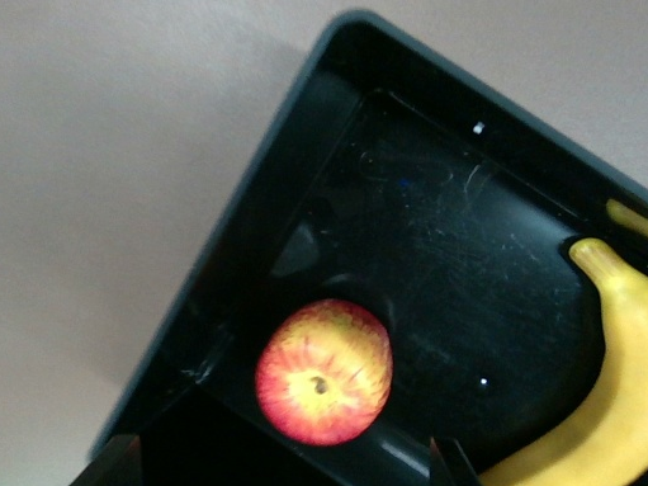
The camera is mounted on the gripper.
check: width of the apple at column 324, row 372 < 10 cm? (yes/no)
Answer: Yes
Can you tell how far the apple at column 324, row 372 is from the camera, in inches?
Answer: 9 in
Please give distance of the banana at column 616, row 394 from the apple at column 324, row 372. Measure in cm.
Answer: 15 cm
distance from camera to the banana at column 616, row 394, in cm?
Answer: 25 cm
